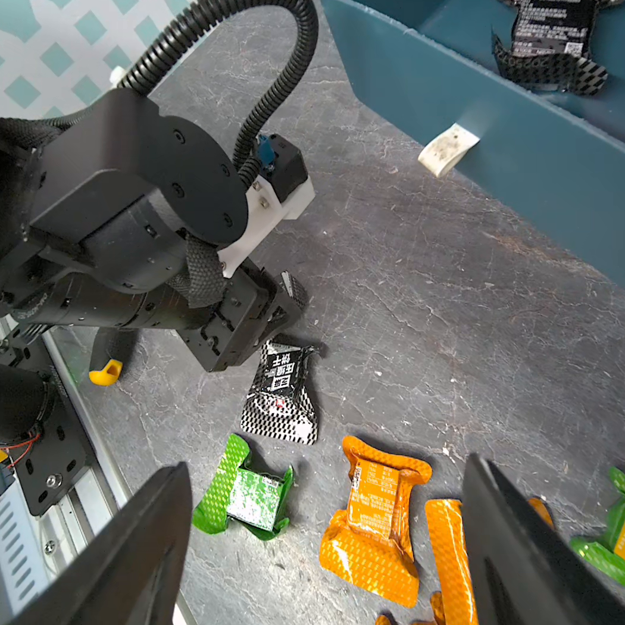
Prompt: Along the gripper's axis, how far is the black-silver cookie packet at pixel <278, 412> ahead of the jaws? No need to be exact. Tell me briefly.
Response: Around 19cm forward.

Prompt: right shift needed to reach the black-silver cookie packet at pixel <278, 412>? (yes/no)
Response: no

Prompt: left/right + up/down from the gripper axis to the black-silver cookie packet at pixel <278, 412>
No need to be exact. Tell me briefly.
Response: It's 4cm left and 16cm down.

